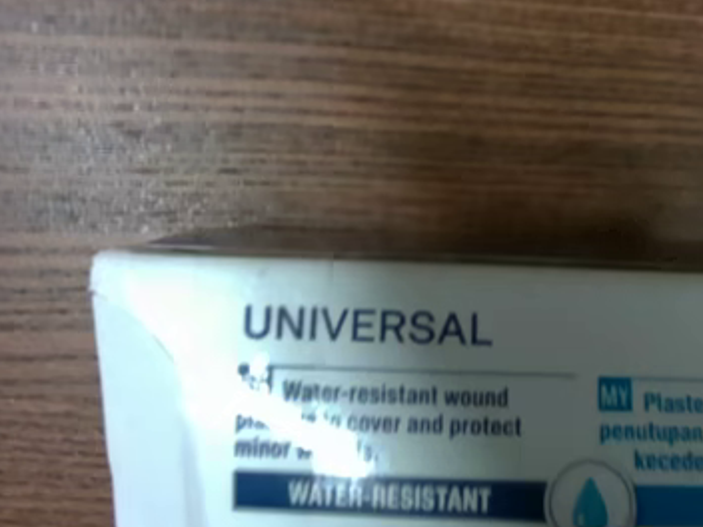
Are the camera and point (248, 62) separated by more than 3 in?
Yes

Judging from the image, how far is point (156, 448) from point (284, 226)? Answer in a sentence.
A straight line from point (156, 448) to point (284, 226) would be 2 in long.

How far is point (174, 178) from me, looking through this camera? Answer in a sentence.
Looking through the camera, point (174, 178) is about 4 in away.

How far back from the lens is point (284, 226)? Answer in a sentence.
The distance between the lens and point (284, 226) is 4 in.

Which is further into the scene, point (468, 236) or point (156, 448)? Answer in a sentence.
Of point (468, 236) and point (156, 448), the more distant from the viewpoint is point (468, 236).

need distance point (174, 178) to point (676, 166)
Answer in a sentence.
Point (676, 166) lies at a distance from point (174, 178) of about 3 in.

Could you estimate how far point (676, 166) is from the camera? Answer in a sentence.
Point (676, 166) is at a depth of 4 in.

